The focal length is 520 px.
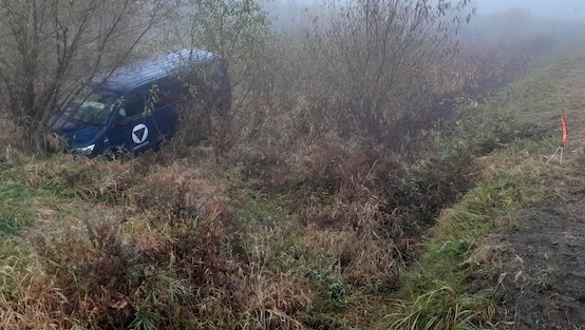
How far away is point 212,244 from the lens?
4.97 metres

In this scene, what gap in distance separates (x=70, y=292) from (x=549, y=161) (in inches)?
250

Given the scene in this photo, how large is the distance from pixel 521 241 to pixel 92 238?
408cm

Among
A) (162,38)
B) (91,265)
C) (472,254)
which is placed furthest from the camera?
(162,38)

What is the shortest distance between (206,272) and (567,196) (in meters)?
4.34

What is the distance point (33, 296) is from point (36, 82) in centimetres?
567

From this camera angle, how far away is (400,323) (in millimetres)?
4212

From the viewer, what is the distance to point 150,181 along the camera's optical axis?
7450 millimetres

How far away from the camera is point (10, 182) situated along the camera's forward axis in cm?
663

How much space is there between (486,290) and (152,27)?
7.47 m

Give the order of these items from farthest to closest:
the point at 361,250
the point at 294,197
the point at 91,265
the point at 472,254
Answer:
1. the point at 294,197
2. the point at 361,250
3. the point at 472,254
4. the point at 91,265

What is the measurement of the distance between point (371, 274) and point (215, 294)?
5.98 ft

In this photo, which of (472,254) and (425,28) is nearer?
(472,254)

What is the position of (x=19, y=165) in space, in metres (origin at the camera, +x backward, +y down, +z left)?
(-7.59, 0.00, 3.97)

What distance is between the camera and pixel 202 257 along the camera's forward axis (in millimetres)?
4816

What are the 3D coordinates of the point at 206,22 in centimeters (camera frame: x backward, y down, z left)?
(-999, -275, 166)

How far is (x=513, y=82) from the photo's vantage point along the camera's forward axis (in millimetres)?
16745

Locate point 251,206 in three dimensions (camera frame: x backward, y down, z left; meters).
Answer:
(-7.40, 0.59, 0.58)

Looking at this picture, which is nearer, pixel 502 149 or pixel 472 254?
pixel 472 254

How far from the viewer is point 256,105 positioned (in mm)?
11727

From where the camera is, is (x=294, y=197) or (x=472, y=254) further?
(x=294, y=197)

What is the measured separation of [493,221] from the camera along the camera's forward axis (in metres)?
5.71

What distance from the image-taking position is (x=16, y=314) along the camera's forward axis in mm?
3692
